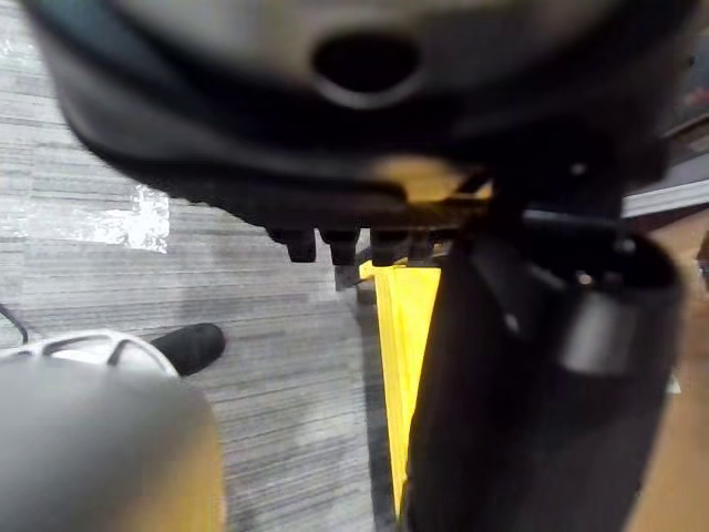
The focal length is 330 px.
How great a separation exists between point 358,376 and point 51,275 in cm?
54.6

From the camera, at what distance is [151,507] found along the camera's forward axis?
0.111 meters

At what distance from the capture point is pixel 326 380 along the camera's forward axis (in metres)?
0.672

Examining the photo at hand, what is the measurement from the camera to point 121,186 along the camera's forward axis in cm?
56.0

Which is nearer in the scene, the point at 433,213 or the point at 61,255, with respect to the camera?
the point at 433,213

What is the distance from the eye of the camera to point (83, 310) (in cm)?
52.1

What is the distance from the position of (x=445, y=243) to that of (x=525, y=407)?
0.054m

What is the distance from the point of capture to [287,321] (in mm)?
651

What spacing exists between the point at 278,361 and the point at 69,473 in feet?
1.800

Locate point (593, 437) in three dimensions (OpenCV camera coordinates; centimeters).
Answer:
(3.2, 2.2, 4.7)

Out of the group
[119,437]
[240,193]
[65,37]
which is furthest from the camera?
[119,437]

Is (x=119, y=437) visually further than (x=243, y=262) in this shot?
No

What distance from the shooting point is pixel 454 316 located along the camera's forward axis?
2.54 inches

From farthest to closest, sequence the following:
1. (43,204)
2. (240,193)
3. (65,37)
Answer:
1. (43,204)
2. (240,193)
3. (65,37)

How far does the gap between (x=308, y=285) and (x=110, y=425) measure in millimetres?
557

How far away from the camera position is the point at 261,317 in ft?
2.073

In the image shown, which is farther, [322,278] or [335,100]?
[322,278]

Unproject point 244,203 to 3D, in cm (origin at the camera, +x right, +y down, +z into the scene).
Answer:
(-2.5, -1.6, 6.7)

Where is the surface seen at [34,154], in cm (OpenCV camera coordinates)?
(-53.0, -20.4, 51.7)

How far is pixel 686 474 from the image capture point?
13.48 inches

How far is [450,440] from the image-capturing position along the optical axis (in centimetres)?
6.3

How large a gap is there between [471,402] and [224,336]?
614mm

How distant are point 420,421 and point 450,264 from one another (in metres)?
0.035
